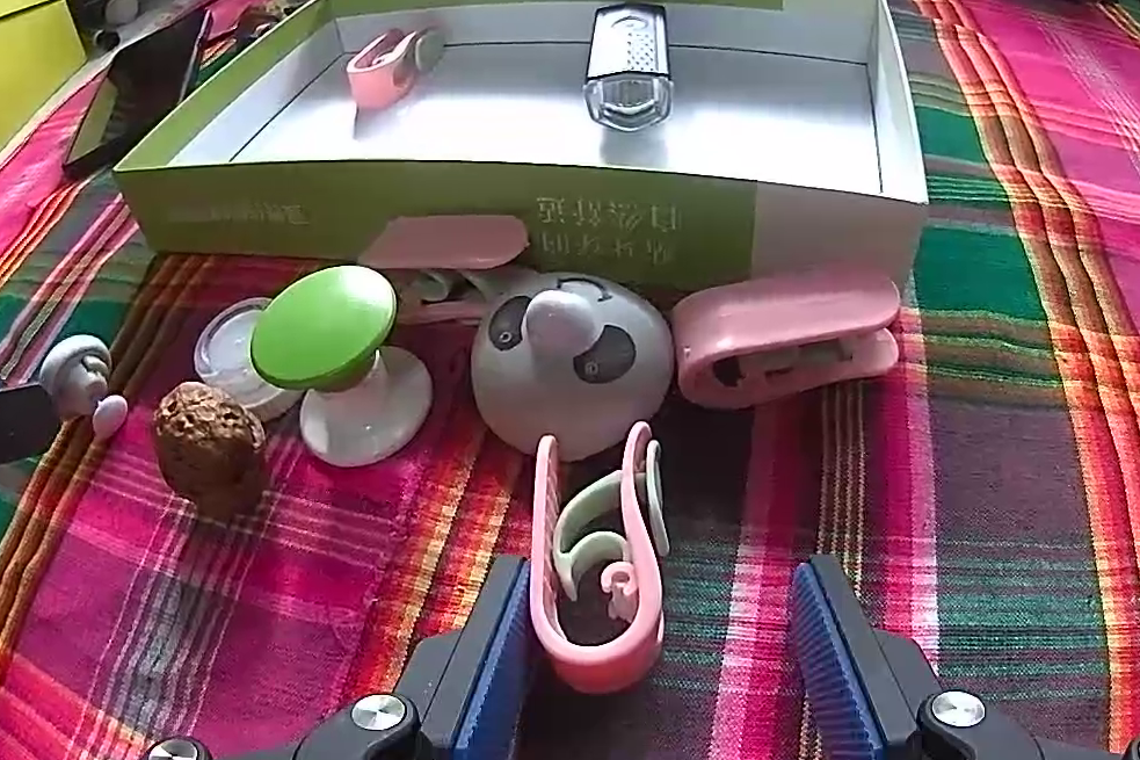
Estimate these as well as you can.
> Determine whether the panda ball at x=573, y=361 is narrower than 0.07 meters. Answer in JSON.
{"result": true}
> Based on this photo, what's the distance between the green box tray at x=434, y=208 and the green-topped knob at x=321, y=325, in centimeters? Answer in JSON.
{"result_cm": 4.6}
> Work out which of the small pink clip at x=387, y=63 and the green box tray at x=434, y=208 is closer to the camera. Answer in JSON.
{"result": "green box tray"}
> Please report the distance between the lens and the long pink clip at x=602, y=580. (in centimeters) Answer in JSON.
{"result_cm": 11.5}
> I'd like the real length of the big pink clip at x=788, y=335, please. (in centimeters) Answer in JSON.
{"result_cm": 4.6}
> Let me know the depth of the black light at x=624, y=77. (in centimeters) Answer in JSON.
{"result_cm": 20.6}
